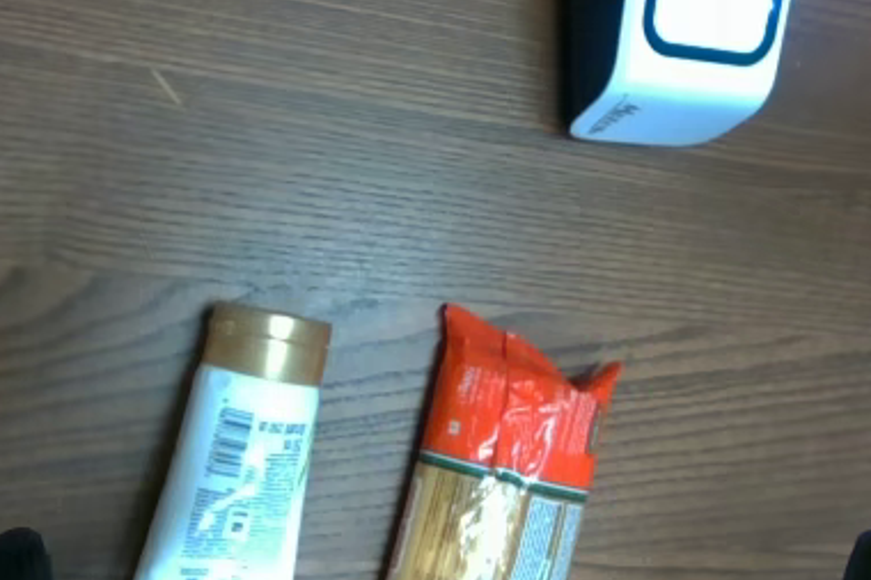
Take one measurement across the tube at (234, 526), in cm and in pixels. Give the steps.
True size ≈ 5.5 cm
Edges: (158, 507), (296, 542)
Size in pixels = √((296 - 158)² + (542 - 507)²) = 142 px
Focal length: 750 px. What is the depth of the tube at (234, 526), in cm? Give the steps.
Depth = focal length × true size / size in pixels = 750 × 5.5 / 142 = 29.0 cm
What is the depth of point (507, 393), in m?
0.33
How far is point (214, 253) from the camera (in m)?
0.32
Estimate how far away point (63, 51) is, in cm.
30.8
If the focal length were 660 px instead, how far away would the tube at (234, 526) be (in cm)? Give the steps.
Depth = focal length × true size / size in pixels = 660 × 5.5 / 142 = 25.6 cm
